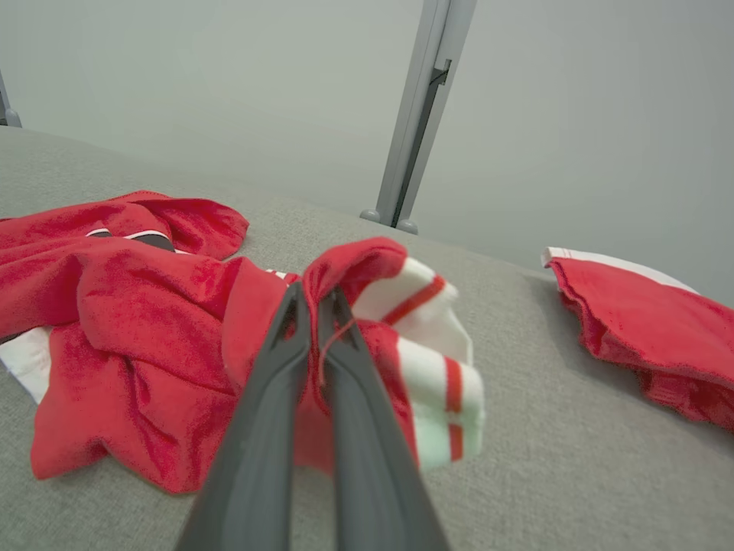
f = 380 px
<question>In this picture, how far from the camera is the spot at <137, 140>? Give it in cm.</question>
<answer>74.5</answer>
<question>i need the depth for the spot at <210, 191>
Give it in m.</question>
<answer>0.375</answer>
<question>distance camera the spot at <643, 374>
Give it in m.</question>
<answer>0.258</answer>
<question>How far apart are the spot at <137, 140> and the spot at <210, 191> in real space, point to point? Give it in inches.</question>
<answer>21.2</answer>
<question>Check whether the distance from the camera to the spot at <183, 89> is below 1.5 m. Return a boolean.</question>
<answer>True</answer>
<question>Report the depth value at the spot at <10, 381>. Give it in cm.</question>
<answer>15.8</answer>
